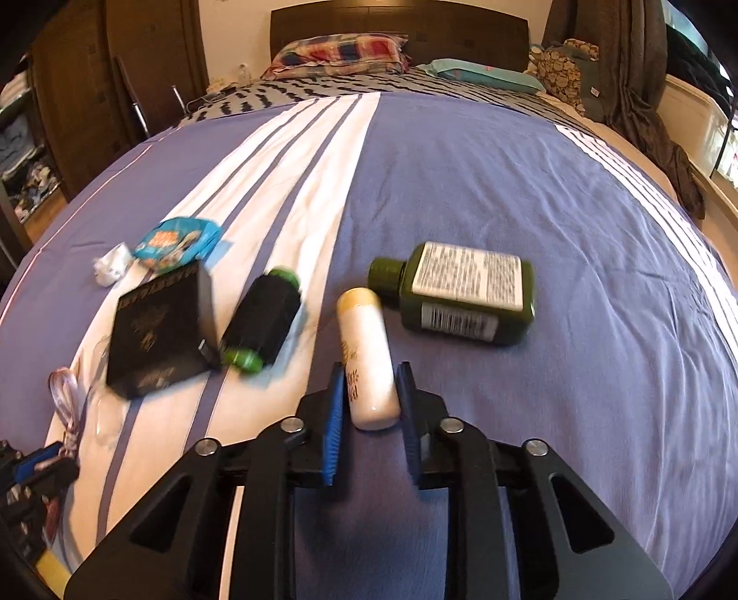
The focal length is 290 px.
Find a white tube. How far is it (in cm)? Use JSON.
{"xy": [367, 356], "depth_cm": 11.3}
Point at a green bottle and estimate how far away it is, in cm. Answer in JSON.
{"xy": [466, 296], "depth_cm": 11.6}
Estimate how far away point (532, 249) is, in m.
0.17
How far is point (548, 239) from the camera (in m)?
0.18
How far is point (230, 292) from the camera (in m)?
0.16
